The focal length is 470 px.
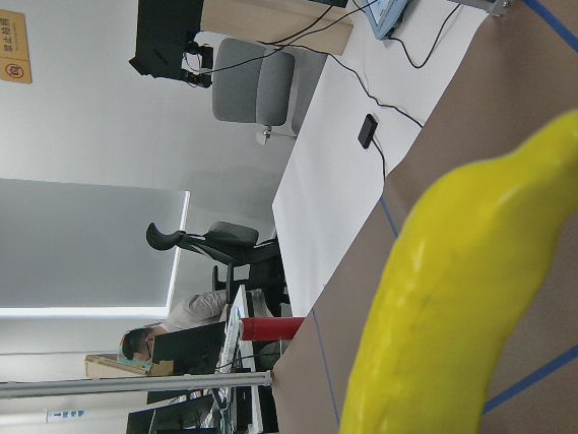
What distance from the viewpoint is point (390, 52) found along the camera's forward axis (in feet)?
3.502

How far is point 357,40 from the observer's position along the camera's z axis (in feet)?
4.045

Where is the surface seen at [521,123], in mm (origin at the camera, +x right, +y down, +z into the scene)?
(280, -113, 562)

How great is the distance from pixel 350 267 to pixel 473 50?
1.595 ft

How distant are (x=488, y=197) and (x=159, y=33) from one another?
4.009 feet

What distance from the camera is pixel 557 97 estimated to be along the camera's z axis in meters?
0.516

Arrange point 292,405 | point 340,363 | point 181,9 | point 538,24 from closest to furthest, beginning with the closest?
point 538,24 < point 340,363 < point 181,9 < point 292,405

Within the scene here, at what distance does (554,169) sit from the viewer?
0.110m

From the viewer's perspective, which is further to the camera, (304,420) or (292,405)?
(292,405)

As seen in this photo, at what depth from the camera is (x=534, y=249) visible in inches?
4.81

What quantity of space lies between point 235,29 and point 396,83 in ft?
1.526

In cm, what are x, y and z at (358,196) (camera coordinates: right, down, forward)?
(17.5, -5.1, 118.4)

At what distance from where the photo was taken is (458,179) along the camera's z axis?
12.8cm

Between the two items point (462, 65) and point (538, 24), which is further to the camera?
point (462, 65)

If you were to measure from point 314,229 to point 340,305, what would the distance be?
47.2 cm

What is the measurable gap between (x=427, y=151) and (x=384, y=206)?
0.495ft

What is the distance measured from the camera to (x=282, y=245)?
173.2 centimetres

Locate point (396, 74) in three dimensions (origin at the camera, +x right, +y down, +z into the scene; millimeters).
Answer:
(239, -316, 1040)

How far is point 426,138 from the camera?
74.4cm

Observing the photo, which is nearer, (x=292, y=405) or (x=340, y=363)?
(x=340, y=363)

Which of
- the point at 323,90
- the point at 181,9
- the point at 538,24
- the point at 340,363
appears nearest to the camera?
the point at 538,24

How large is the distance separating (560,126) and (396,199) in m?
0.710

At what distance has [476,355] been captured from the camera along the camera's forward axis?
0.135 m
